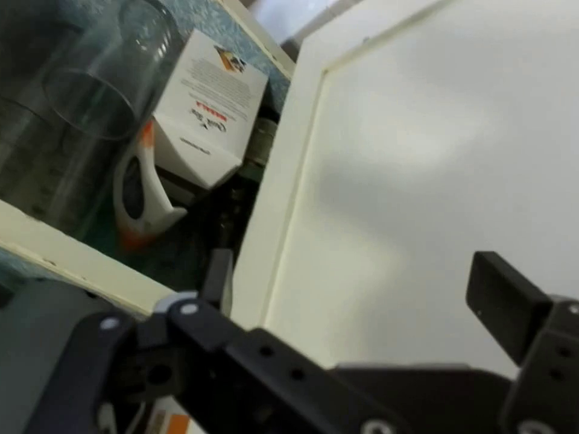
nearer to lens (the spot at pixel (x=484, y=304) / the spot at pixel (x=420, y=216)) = The spot at pixel (x=484, y=304)
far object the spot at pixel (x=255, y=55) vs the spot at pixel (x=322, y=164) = The spot at pixel (x=255, y=55)
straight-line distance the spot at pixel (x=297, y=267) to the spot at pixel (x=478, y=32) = 20 cm
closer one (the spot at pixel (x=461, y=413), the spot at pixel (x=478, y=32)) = The spot at pixel (x=461, y=413)
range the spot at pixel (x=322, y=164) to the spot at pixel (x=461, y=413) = 28 cm
